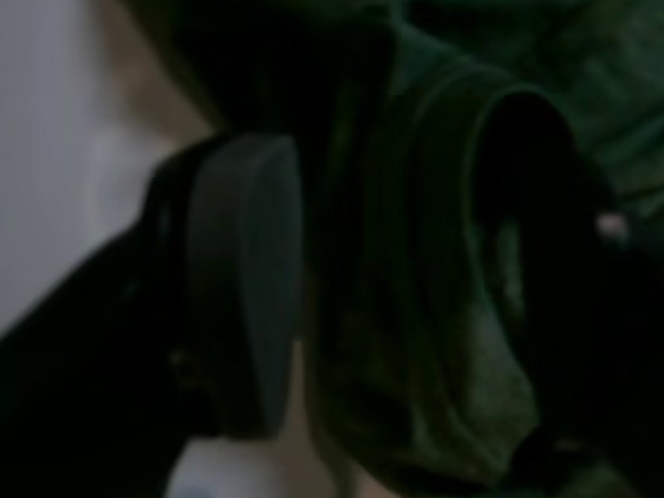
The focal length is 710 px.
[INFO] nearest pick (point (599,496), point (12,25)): Point (599,496)
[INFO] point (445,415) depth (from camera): 16.6 centimeters
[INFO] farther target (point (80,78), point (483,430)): Point (80,78)
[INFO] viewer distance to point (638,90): 16.3 centimeters
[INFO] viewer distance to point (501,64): 17.1 centimeters
